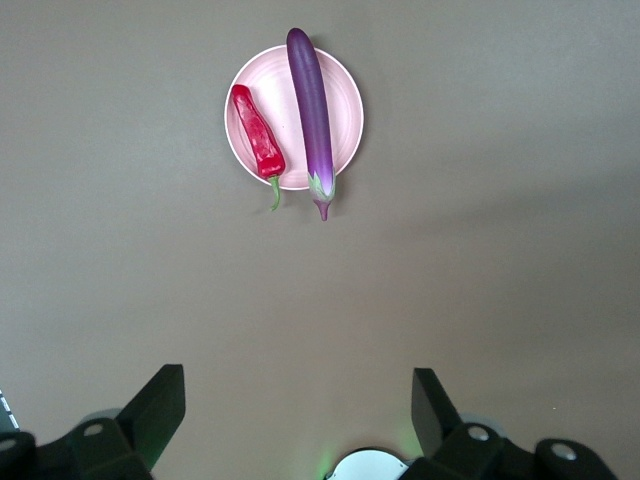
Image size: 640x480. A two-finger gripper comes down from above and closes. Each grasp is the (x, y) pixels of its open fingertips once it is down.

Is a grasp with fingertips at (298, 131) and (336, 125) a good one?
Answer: Yes

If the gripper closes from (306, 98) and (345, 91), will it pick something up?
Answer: No

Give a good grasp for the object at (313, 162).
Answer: [[296, 132], [337, 126]]

